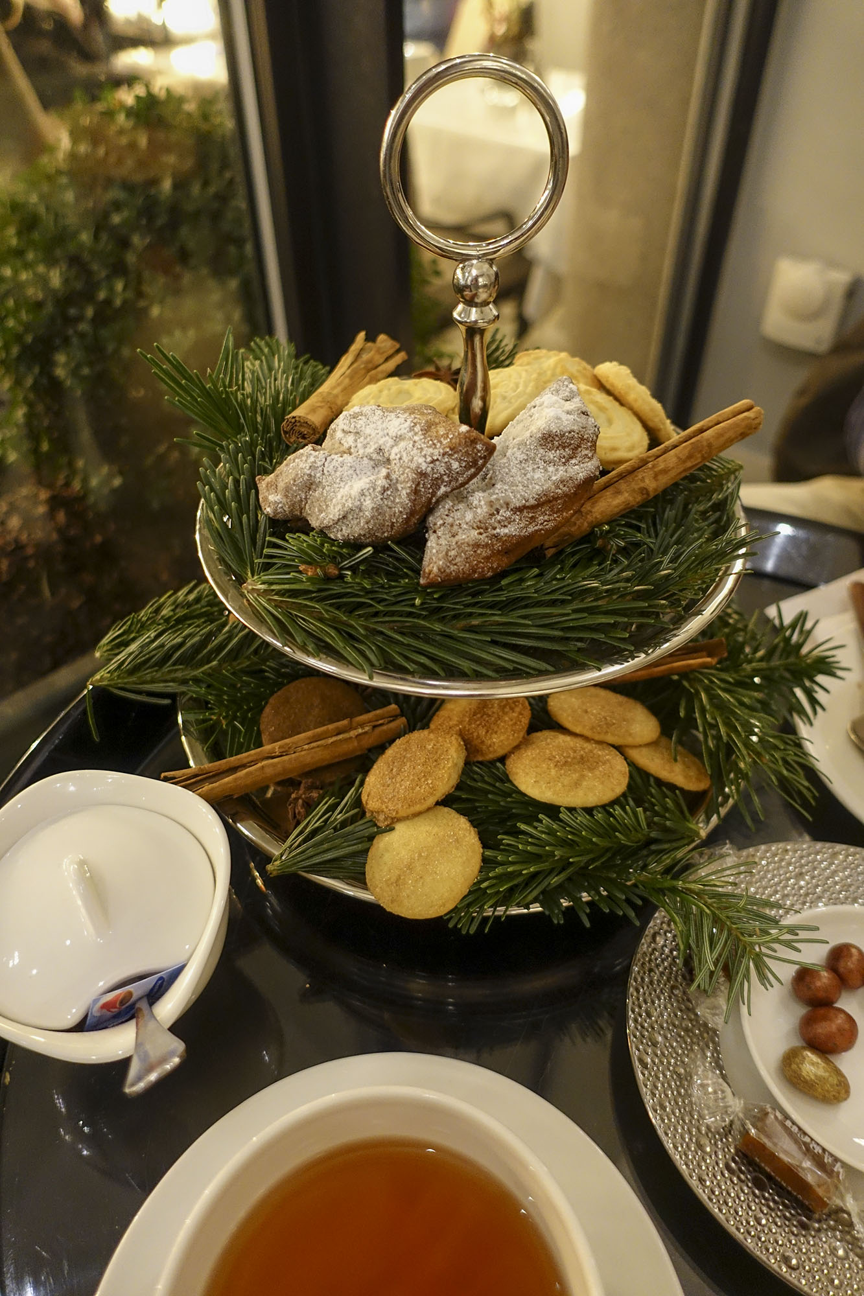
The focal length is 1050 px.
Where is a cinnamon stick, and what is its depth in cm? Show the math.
Location: (279, 746)
Edges: (168, 780), (398, 710)
Apparent size = sqrt((398 - 168)**2 + (780 - 710)**2) = 240 px
Physical size ~ 9.6 cm
Depth = focal length * physical size / apparent size = 1050 * 9.6 / 240 = 42.0 cm
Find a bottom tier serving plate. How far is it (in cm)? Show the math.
Location: (275, 844)
Edges: (225, 812), (707, 832)
Apparent size = sqrt((707 - 225)**2 + (832 - 812)**2) = 482 px
Physical size ~ 19.1 cm
Depth = focal length * physical size / apparent size = 1050 * 19.1 / 482 = 41.6 cm
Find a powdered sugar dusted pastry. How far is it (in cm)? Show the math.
Location: (374, 473)
Edges: (262, 507), (485, 439)
Apparent size = sqrt((485 - 262)**2 + (507 - 439)**2) = 233 px
Physical size ~ 8.2 cm
Depth = focal length * physical size / apparent size = 1050 * 8.2 / 233 = 37.0 cm
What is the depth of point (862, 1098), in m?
0.354
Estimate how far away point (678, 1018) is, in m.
0.370
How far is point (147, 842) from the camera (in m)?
0.379
